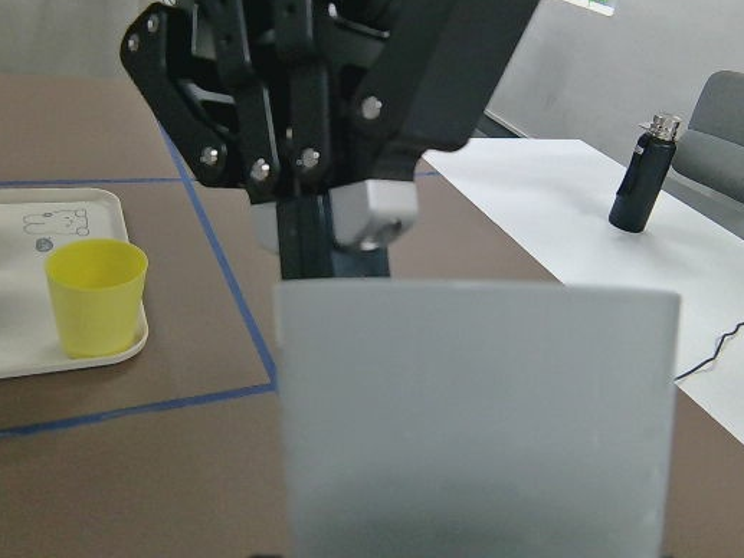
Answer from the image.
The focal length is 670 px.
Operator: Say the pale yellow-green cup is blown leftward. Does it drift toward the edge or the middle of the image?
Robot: the edge
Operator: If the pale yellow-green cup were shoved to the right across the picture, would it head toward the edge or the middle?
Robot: the middle
